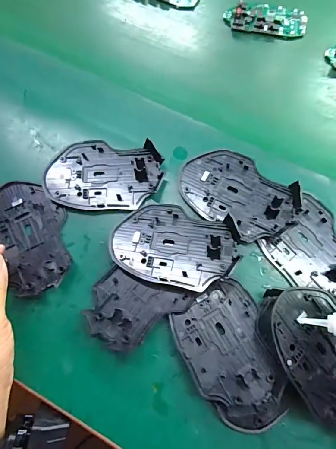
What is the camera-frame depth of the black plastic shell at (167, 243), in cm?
28.7
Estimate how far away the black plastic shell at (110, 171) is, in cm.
31.4
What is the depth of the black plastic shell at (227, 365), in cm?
26.0
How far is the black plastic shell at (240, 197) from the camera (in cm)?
30.4
